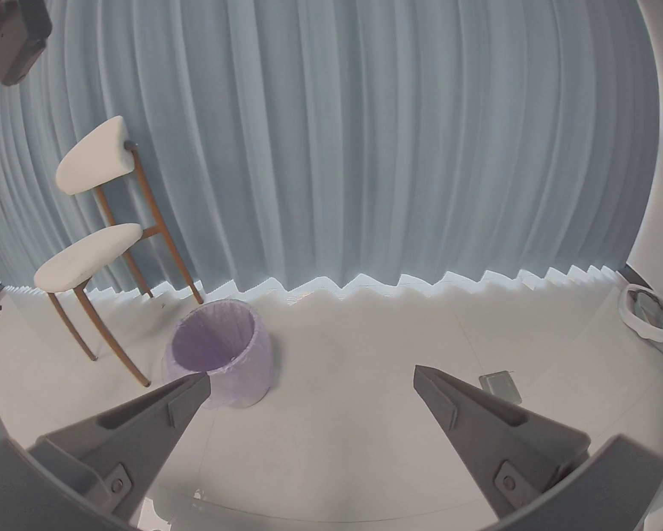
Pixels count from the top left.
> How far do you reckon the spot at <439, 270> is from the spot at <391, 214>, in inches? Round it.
~13 in
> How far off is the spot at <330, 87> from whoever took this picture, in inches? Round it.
~21 in
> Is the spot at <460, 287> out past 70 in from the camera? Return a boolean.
false
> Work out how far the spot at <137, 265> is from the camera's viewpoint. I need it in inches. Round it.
~33 in
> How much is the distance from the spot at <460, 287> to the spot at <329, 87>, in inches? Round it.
~36 in
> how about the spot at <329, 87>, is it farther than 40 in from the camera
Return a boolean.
false
